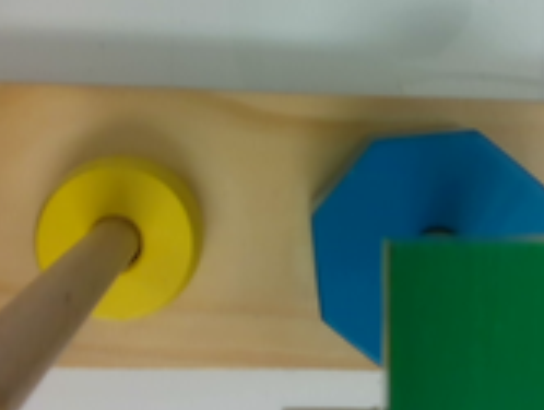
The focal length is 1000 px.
Query: Judging from the image, how far is pixel <155, 385> from pixel <391, 214> in m?
Result: 0.11
Query: What's the camera's distance to pixel <391, 214> in m?
Result: 0.28
Query: Please tell me the depth of pixel <191, 237> as seen from the camera. I need it in m.
Result: 0.29
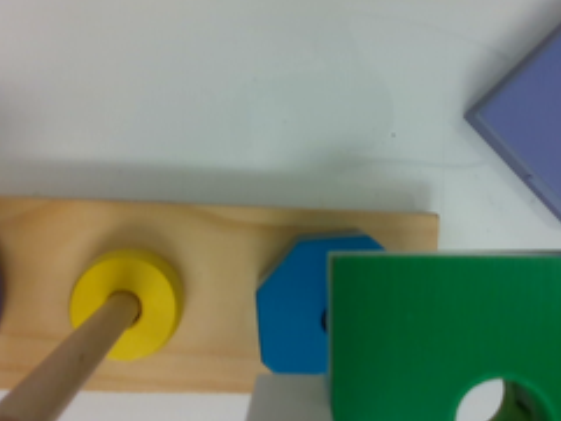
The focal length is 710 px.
Query: Judging from the image, how far is pixel <261, 8> from pixel <26, 198> in m?
Result: 0.14
Query: What's the camera's distance to pixel <261, 8> in m?
Result: 0.34
Query: Please tell me the depth of pixel <513, 105> as seen from the camera. I need it in m.
Result: 0.32
